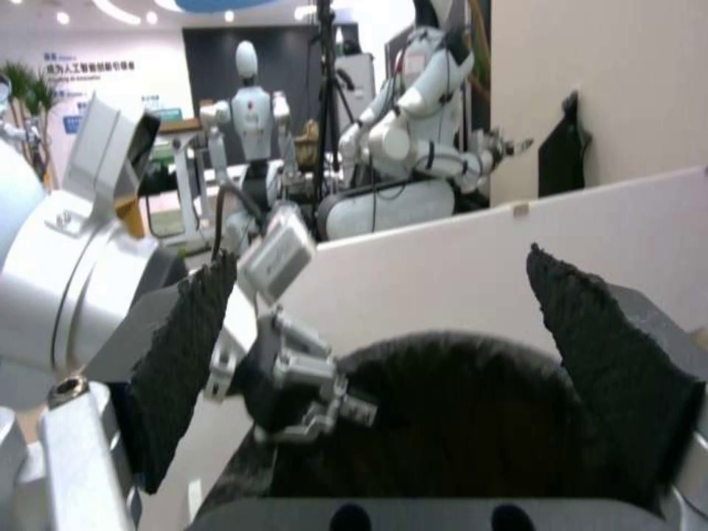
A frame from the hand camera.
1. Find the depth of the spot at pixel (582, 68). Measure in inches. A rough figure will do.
61 inches
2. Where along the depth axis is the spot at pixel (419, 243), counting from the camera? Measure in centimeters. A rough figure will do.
75 centimeters
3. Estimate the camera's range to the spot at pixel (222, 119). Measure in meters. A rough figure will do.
2.38 meters
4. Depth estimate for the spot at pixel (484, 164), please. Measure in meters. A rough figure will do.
1.29 meters
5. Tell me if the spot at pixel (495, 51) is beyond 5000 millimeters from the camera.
no
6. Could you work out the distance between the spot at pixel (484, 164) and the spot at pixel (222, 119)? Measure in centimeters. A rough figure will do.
179 centimeters
